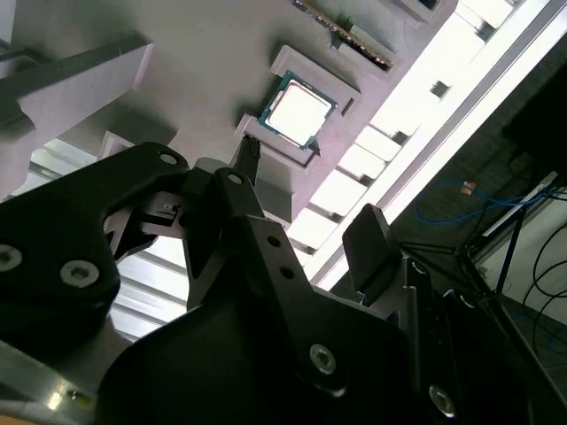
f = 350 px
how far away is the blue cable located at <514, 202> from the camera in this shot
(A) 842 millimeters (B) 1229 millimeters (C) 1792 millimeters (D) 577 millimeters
B

